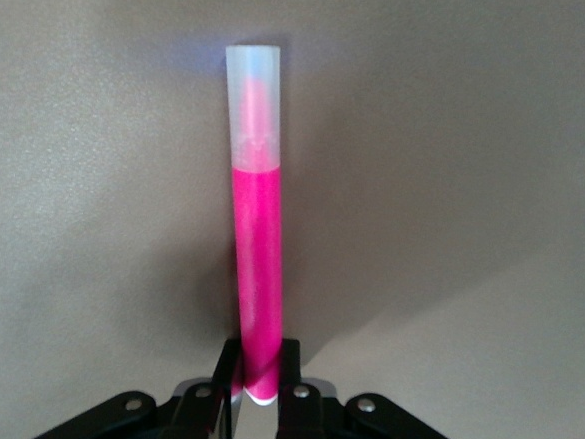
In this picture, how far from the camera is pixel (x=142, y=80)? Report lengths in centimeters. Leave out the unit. 11.4
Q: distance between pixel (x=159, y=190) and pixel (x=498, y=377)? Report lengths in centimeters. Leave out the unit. 17.0
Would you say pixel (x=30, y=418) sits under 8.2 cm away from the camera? Nope
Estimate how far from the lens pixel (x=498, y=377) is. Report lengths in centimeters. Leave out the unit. 17.8
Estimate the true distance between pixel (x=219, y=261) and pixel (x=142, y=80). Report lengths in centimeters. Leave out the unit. 6.4
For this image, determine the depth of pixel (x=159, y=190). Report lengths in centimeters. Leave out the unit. 12.7
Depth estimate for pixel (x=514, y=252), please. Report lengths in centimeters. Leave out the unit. 15.3
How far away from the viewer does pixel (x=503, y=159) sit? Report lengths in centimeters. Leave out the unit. 13.8
